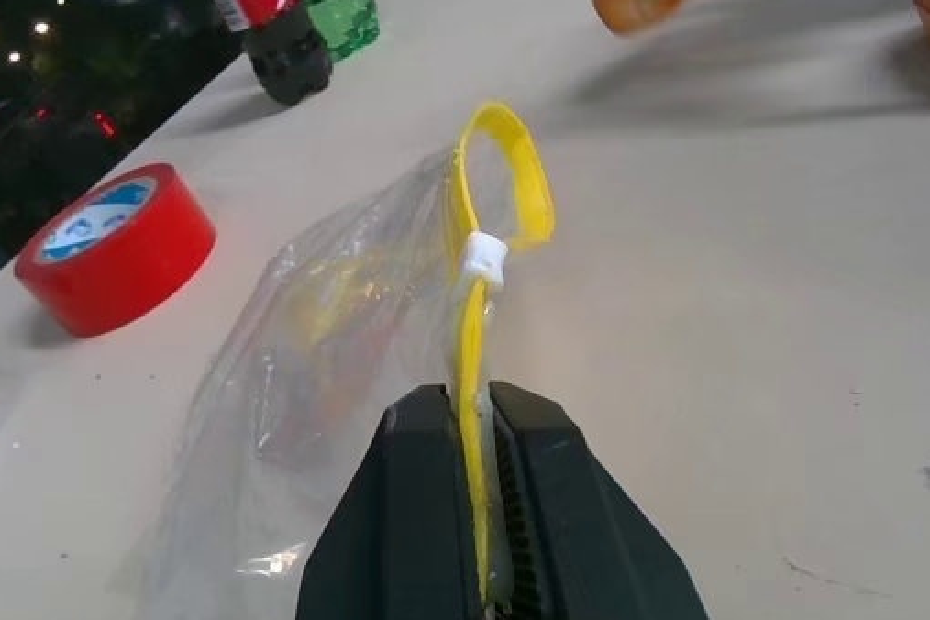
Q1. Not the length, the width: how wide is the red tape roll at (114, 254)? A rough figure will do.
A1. Something like 10 centimetres.

